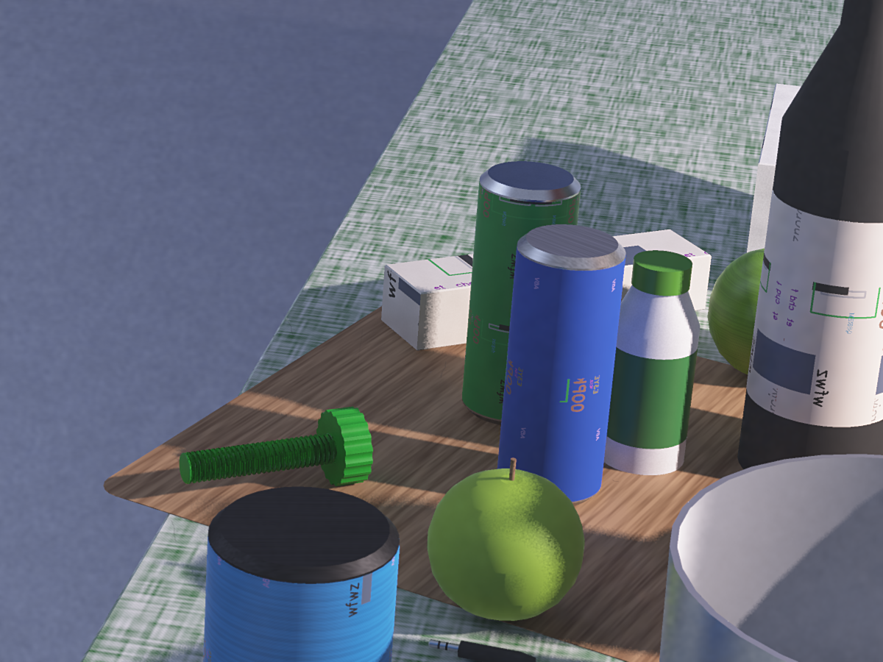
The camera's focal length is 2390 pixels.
the bottle located at (x=653, y=367) distance from viewpoint: 1.21 m
the plug located at (x=483, y=652) depth value: 1.04 m
sensor-to-bolt located at (x=326, y=449) distance: 1.18 m
more distant of the can located at (x=562, y=356) / the surface at (x=394, y=552): The can located at (x=562, y=356)
